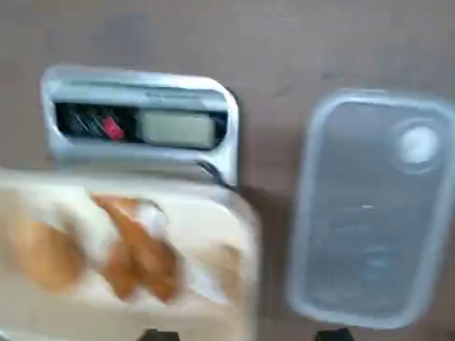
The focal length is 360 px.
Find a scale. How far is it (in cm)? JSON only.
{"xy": [118, 119], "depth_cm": 26.8}
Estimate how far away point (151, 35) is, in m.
0.26
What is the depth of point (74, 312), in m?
0.28
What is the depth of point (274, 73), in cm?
25.9
